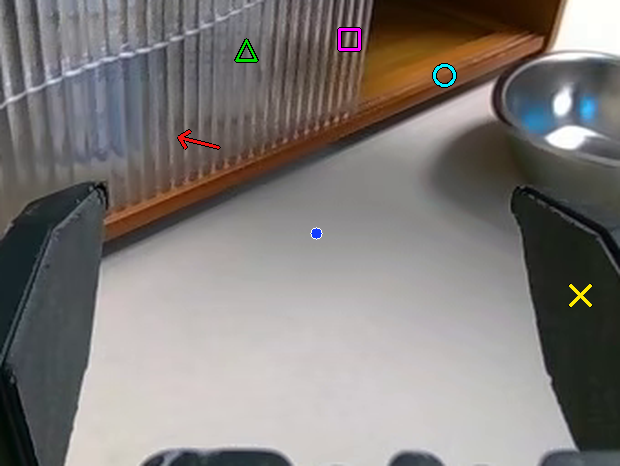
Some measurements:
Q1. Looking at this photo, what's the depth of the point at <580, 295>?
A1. Approx. 93 mm.

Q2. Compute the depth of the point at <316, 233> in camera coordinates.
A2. Approx. 324 mm.

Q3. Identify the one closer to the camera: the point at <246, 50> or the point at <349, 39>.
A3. The point at <246, 50>.

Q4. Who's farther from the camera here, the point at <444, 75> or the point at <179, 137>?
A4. The point at <444, 75>.

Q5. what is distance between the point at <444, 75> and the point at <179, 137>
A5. Approx. 195 mm.

